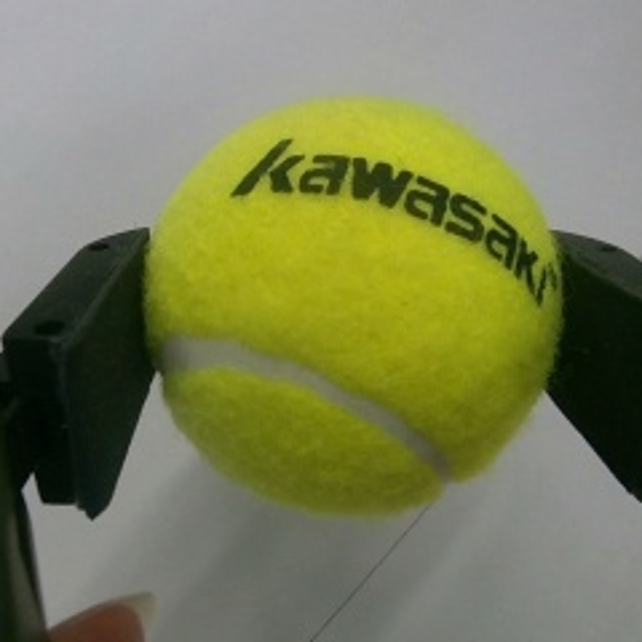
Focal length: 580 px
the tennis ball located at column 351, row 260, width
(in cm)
6.5
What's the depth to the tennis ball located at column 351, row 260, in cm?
7.8
